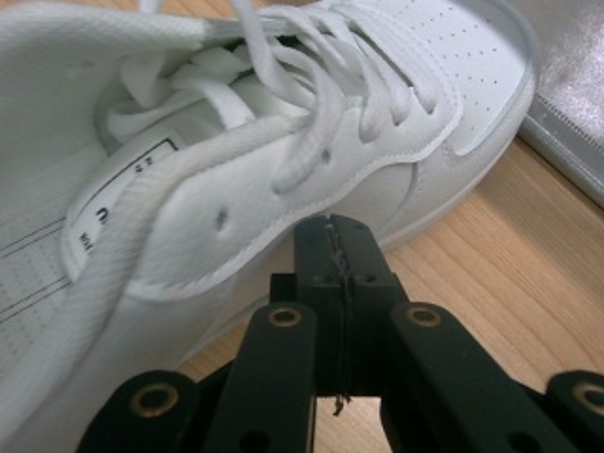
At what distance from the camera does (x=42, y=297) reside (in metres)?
0.14

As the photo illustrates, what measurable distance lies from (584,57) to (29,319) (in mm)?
306

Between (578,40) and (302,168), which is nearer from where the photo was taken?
(302,168)

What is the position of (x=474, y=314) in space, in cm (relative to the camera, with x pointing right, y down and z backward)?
(7.4, 3.8, -17.7)

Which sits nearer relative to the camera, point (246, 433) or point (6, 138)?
point (246, 433)

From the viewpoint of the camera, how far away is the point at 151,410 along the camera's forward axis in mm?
53

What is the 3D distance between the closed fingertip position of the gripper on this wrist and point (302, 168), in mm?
24

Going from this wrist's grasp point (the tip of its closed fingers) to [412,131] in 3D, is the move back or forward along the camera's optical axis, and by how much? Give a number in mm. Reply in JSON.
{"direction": "forward", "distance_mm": 28}

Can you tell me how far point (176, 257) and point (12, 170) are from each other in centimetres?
9.0

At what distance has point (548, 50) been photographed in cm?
23.7

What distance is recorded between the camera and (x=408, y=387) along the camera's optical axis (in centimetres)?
6.5

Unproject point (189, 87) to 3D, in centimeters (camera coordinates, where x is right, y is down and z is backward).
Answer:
(-3.7, -4.5, -13.3)

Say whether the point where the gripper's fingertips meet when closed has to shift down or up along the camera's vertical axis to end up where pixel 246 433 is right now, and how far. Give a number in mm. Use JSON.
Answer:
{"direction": "down", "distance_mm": 18}

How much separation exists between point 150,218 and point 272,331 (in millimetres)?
35

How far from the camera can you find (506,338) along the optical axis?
17.6 centimetres

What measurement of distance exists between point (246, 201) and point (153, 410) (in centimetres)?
5.2

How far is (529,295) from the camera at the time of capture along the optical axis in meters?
0.18

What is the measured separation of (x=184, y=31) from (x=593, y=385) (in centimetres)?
11.7

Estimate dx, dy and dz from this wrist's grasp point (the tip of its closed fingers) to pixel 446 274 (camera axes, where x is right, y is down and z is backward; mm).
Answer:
(57, 15, -68)

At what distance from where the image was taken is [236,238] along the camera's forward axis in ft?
0.32

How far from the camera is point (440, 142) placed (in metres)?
0.15

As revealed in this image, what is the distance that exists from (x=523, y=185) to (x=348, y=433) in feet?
0.47

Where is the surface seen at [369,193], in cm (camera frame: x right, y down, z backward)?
(2.2, -1.1, -13.7)

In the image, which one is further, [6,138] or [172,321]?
[6,138]

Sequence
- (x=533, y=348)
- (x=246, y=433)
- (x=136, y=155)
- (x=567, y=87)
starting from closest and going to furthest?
1. (x=246, y=433)
2. (x=136, y=155)
3. (x=533, y=348)
4. (x=567, y=87)

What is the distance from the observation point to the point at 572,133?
21.7 cm

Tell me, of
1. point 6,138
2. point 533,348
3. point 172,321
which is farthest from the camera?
point 533,348
